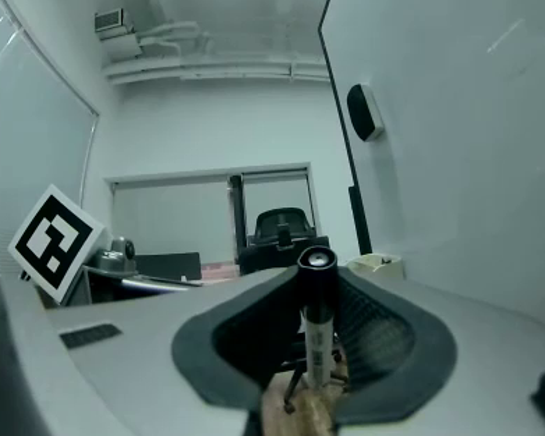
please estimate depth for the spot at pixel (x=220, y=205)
Approx. 2.27 metres

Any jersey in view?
No

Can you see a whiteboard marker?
Yes

